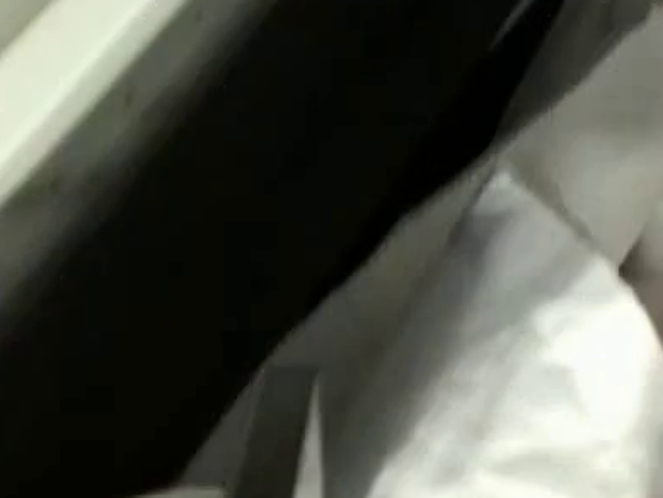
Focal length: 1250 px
What's the distance from my viewpoint to the point at (547,82)?
1. 76 cm
2. 111 cm
3. 52 cm
4. 162 cm
Answer:
3
If I'm looking through this camera, how far away is the point at (195,132)?
1. 139 cm
2. 35 cm
3. 55 cm
4. 87 cm
Answer:
2
which is deeper the point at (244,265) or the point at (512,145)
1. the point at (244,265)
2. the point at (512,145)
Answer:
2
In this image, is the point at (322,110) over 49 cm away from the camera?
1. Yes
2. No
Answer:
2
Estimate the distance that separates the point at (322,110) and the point at (244,265).
1. 3 cm
2. 2 cm
3. 5 cm
Answer:
3
I need to know: is the point at (387,128) over 20 cm from the camera?
1. Yes
2. No
Answer:
1
